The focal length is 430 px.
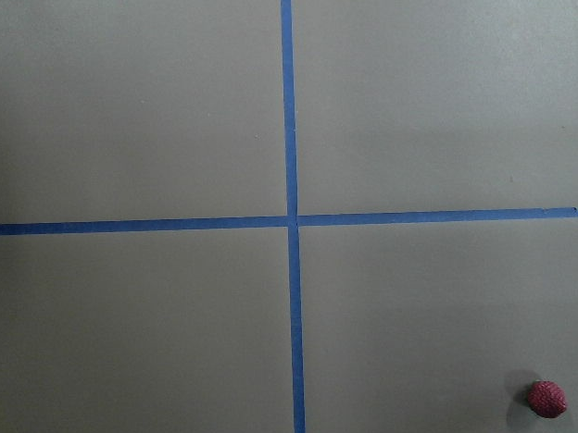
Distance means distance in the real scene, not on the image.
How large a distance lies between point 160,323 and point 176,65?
236mm

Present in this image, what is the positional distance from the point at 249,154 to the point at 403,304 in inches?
7.73

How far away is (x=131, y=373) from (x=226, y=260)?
130 millimetres

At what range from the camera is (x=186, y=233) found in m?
0.390

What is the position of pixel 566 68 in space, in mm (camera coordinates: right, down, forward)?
(264, -142, 407)

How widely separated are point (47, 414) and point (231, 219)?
0.235 meters

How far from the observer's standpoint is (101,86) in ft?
1.296

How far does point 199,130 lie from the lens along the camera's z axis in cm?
39.5

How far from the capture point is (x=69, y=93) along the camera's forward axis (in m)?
0.394

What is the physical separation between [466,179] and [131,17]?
34.5 centimetres

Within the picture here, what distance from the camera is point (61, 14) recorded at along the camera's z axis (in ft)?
1.305

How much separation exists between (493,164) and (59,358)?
16.96 inches

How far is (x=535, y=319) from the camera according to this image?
393 millimetres

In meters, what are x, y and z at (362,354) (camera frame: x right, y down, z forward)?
(0.066, 0.125, 0.388)

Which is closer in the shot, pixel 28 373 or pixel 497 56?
pixel 28 373

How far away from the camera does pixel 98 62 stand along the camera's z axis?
39.6 cm

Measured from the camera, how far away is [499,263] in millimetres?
396

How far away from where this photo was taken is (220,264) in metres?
0.389

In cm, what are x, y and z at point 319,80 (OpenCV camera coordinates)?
(2.8, -12.6, 40.0)
